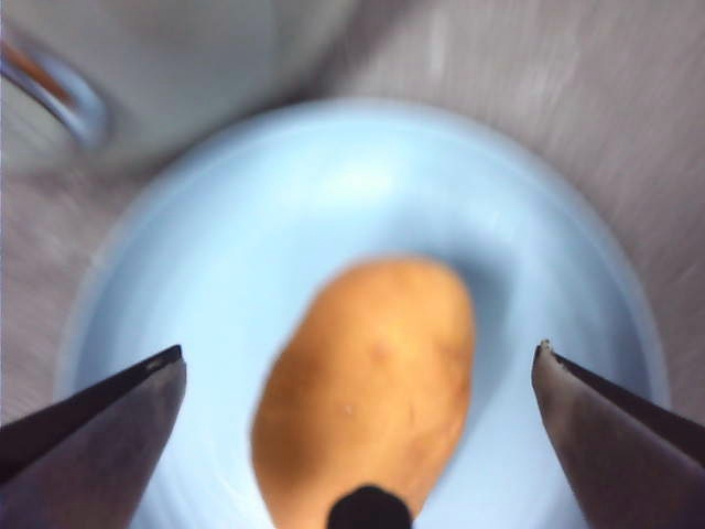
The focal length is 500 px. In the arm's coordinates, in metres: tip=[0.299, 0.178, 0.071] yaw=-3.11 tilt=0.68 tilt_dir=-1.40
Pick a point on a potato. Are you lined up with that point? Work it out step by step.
Potato: pixel (369, 386)
Spot straight below the gripper: (360, 358)
Error right in the picture ≈ 0.003 m
Error up in the picture ≈ -0.007 m
Picture right, in the arm's axes = (cos(yaw), sin(yaw)) = (cos(-3.11), sin(-3.11)) = (-1.000, -0.032)
Picture up, in the arm's axes = (-sin(yaw), cos(yaw)) = (0.032, -1.000)
Move = error right × picture right + error up × picture up = 0.003 × (-1.000, -0.032) + (-0.007) × (0.032, -1.000) = (-0.003, 0.007) m
Target = tip + move = (0.299, 0.178) + (-0.003, 0.007) = (0.296, 0.185) m
Length of the move = √((-0.003)² + 0.007²) = 0.008 m
Lined up (within 0.02 m)? 0.008 < 0.02, so yes
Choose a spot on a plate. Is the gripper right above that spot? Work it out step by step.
Plate: pixel (331, 198)
Spot straight below the gripper: (360, 358)
Error right in the picture ≈ -0.018 m
Error up in the picture ≈ 0.069 m
Picture right, in the arm's axes = (cos(yaw), sin(yaw)) = (cos(-3.11), sin(-3.11)) = (-1.000, -0.032)
Picture up, in the arm's axes = (-sin(yaw), cos(yaw)) = (0.032, -1.000)
Move = error right × picture right + error up × picture up = -0.018 × (-1.000, -0.032) + 0.069 × (0.032, -1.000) = (0.020, -0.068) m
Target = tip + move = (0.299, 0.178) + (0.020, -0.068) = (0.319, 0.110) m
Length of the move = √(0.020² + (-0.068)²) = 0.071 m
Lined up (within 0.02 m)? 0.071 ≥ 0.02, so no
